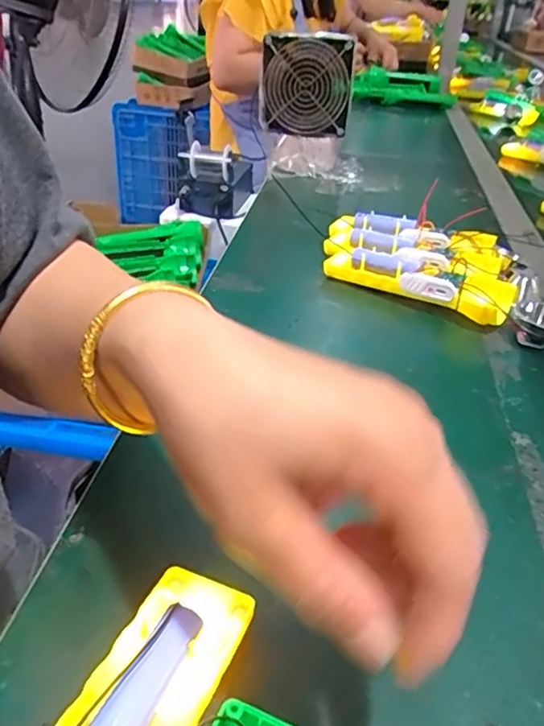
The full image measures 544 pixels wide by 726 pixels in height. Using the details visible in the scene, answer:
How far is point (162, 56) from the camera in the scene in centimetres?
186.9

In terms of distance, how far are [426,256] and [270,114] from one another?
390 millimetres

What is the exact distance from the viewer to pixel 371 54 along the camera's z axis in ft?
4.780

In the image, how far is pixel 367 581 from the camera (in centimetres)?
17.0

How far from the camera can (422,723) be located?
0.733ft

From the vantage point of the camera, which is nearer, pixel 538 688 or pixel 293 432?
pixel 293 432

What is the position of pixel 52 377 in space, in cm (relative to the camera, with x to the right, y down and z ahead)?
(-10.1, 0.7, 26.5)

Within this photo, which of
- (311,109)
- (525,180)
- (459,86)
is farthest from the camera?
(459,86)

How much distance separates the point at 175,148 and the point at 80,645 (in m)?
1.925

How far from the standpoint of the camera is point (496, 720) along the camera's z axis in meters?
0.224

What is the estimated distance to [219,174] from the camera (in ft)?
3.595

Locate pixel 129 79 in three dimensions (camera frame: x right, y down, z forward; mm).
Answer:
(-478, -955, 1929)

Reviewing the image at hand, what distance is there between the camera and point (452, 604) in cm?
15.9

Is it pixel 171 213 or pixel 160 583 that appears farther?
pixel 171 213

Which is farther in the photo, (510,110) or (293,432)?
(510,110)

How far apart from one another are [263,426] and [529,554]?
203mm

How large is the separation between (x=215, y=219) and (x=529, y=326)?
74.8 cm

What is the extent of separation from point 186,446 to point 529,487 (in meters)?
0.238

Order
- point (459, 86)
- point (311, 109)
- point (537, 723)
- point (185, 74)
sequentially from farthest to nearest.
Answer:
point (185, 74), point (459, 86), point (311, 109), point (537, 723)

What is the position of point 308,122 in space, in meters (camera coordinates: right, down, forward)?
(0.049, -0.323, 0.771)

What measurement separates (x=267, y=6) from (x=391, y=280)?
3.648ft

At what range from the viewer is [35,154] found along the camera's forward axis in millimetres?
278

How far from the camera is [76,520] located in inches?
11.64
